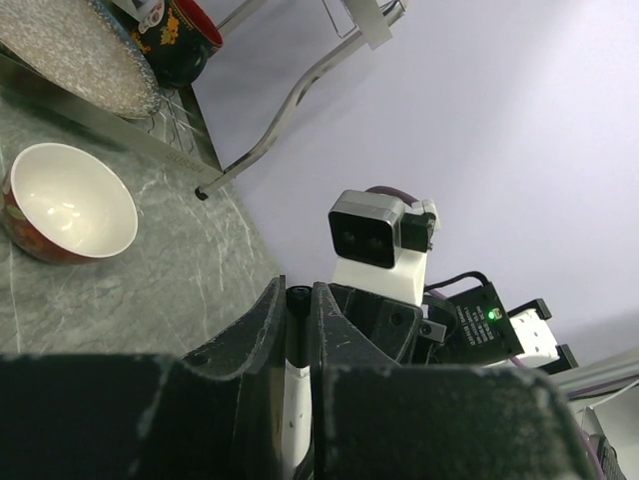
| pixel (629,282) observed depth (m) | 0.654 |
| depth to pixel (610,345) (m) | 0.681 |
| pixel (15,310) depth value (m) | 0.323 |
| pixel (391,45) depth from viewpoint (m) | 0.667 |
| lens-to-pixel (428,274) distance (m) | 0.735 |
